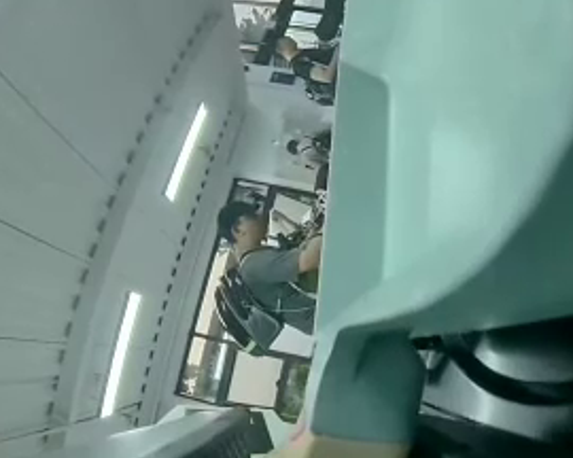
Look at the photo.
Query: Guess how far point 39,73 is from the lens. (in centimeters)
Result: about 170 cm
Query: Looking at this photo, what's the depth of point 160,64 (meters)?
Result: about 2.97 m
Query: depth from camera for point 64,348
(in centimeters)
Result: about 236 cm
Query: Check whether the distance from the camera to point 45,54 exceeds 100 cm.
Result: yes
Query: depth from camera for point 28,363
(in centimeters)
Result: about 196 cm
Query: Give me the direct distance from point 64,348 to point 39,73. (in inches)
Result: about 84 in
